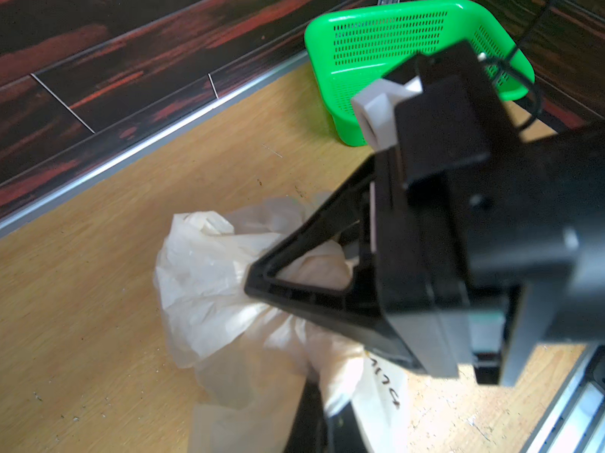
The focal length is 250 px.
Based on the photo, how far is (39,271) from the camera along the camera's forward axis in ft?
1.337

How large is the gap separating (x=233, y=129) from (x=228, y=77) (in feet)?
0.386

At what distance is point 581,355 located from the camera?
1.084 ft

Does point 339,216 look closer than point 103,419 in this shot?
Yes

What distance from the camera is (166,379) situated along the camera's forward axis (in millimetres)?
343

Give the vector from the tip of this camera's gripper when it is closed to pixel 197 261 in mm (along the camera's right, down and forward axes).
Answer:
(-60, -35, 40)

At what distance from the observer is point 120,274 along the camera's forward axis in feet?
1.311

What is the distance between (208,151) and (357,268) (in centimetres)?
45.7

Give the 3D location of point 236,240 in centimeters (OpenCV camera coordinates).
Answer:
(-3.5, 0.7, 14.0)

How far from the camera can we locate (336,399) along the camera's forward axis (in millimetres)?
72

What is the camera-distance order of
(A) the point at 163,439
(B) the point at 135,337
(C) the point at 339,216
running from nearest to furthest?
(C) the point at 339,216 → (A) the point at 163,439 → (B) the point at 135,337

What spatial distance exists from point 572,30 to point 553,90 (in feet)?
0.318

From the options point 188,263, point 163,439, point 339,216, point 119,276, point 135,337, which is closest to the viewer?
point 339,216

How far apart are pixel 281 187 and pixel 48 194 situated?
40.3 centimetres

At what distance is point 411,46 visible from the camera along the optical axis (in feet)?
1.762

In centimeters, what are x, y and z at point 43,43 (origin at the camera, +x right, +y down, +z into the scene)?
(-31.8, -21.2, 33.9)

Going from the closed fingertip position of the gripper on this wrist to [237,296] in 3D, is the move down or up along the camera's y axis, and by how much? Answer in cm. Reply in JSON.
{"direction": "up", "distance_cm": 1.9}

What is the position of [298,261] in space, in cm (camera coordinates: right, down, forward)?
(-0.1, 1.6, 12.3)

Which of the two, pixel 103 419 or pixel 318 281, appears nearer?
pixel 318 281

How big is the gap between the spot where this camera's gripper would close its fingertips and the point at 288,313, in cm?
2.9

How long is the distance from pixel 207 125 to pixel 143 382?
0.409 metres

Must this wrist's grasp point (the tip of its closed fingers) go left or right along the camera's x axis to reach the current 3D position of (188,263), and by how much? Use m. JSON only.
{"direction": "left", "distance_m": 0.065}

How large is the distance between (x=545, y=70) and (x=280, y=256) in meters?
0.686

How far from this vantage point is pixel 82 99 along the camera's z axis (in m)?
0.405

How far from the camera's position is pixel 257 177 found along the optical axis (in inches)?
18.06

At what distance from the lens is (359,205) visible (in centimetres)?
10.6
